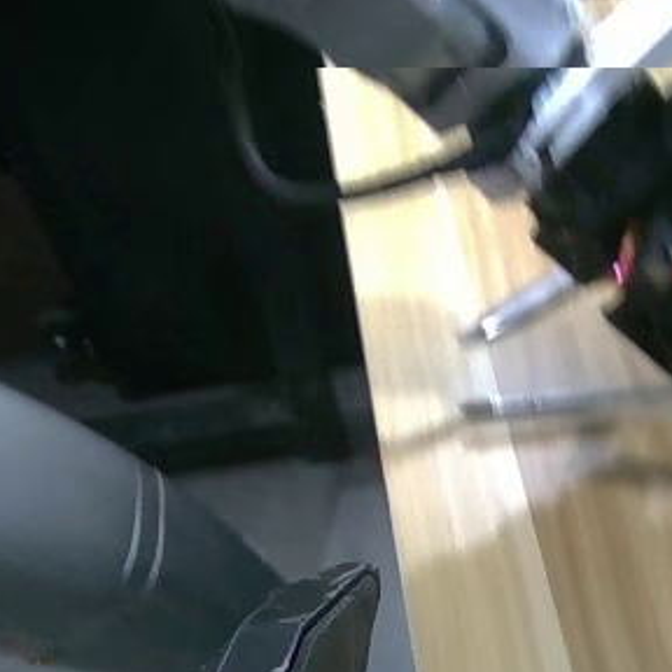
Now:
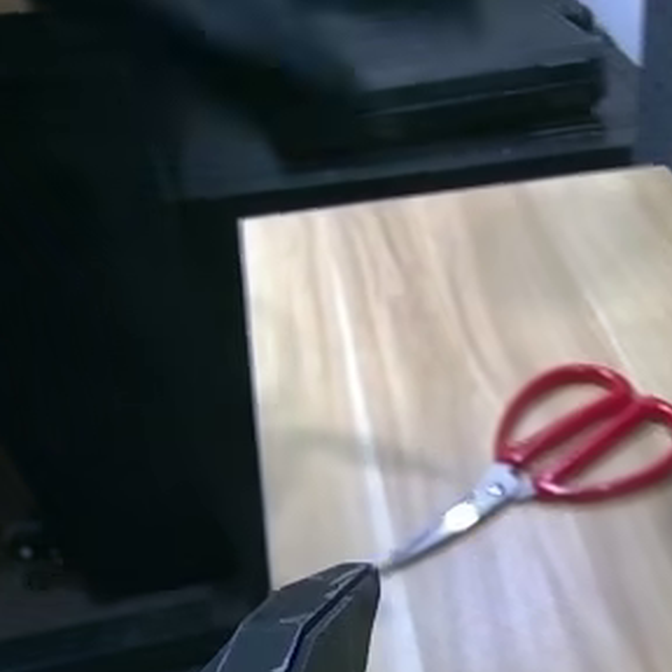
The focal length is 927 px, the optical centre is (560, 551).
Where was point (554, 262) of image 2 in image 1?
hidden
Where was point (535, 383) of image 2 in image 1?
hidden
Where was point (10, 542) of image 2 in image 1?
[45, 329]
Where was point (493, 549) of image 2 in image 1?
[570, 327]
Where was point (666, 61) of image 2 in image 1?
out of view
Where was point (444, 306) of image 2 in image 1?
hidden
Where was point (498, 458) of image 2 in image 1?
hidden
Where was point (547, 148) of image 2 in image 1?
out of view
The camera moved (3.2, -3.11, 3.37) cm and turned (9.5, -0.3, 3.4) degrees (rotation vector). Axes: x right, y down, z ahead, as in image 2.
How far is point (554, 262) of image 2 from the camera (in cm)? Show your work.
Match in image 1: hidden, so can't triangulate
Depth by eye ≈ 56.1 cm
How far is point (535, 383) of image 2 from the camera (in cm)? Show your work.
Match in image 1: hidden, so can't triangulate
Depth by eye ≈ 46.9 cm
